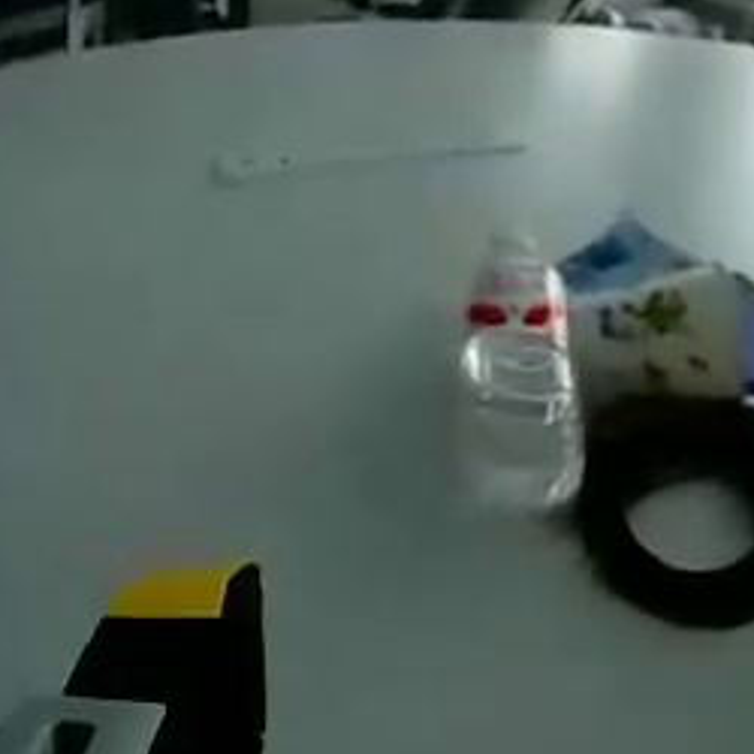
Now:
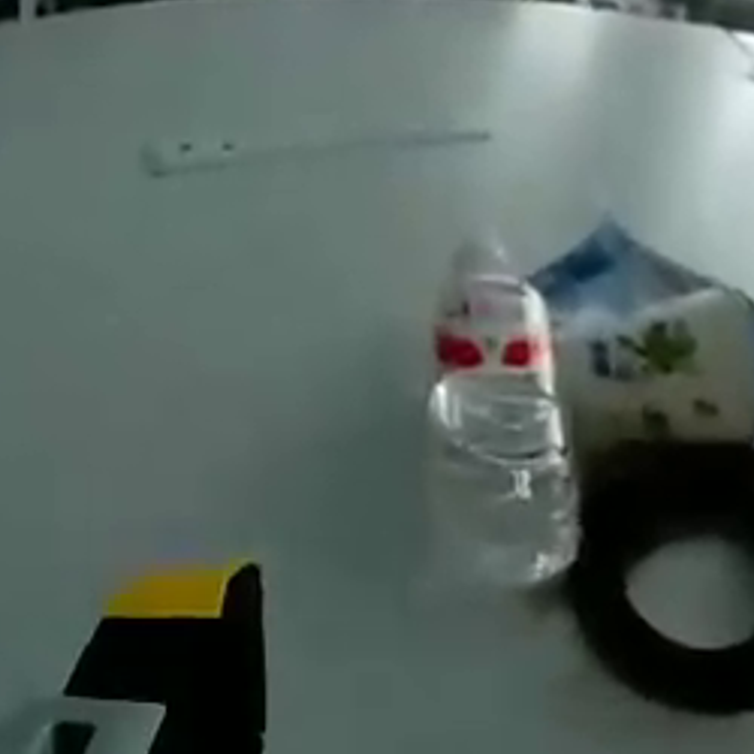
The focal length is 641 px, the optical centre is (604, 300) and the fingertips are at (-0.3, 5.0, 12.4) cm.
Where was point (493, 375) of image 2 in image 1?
[515, 332]
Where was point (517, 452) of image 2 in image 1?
[534, 389]
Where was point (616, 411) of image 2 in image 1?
[620, 367]
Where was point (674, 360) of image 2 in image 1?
[668, 322]
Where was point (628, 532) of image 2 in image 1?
[631, 477]
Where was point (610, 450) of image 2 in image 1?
[615, 403]
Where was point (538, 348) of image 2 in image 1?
[555, 312]
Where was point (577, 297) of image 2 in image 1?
[596, 282]
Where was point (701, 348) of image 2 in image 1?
[690, 311]
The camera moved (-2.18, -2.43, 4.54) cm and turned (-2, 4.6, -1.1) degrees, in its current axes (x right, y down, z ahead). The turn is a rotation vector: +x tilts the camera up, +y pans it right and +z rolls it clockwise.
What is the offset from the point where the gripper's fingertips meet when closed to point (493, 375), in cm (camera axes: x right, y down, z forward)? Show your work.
In image 1: (515, 332)
Lens distortion: small
Corrected for the turn = (515, 332) rotated by (2, -4.6, 1.1) degrees = (462, 308)
Shift in y = 308 - 375 = -67 px
Pixels from centre = 308 - 300 = 8 px
Depth = (focal length * move down - pixels from centre * move ahead) / shift = (641 * (-2.43) - 8 * 4.54) / (-67) = (-1557.63 - 36.32) / (-67) = -1593.95 / (-67) = 23.8 cm
Right of the camera = (x - centre x) * depth / focal length = (493 - 604) * 23.8 / 641 = -4.1 cm
Down from the camera = (y - centre y) * depth / focal length = (375 - 300) * 23.8 / 641 = 2.8 cm
Offset = (right, down, depth) - fingertips = (-4.1, 2.8, 23.8) - (-0.3, 5.0, 12.4) = (-3.8, -2.2, 11.4) cm
Between the fingers? no
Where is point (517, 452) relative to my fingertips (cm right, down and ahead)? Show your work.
In image 1: (534, 389)
Lens distortion: small
Corrected for the turn = (534, 389) rotated by (2, -4.6, 1.1) degrees = (480, 365)
Shift in y = 365 - 452 = -87 px
Pixels from centre = 365 - 300 = 65 px
Depth = (focal length * move down - pixels from centre * move ahead) / shift = (641 * (-2.43) - 65 * 4.54) / (-87) = (-1557.63 - 295.1) / (-87) = -1852.73 / (-87) = 21.3 cm
Right of the camera: about -3.0 cm
Down from the camera: about 5.2 cm
Offset = (right, down, depth) - fingertips = (-3.0, 5.2, 21.3) - (-0.3, 5.0, 12.4) = (-2.7, 0.2, 8.9) cm
Between the fingers? no
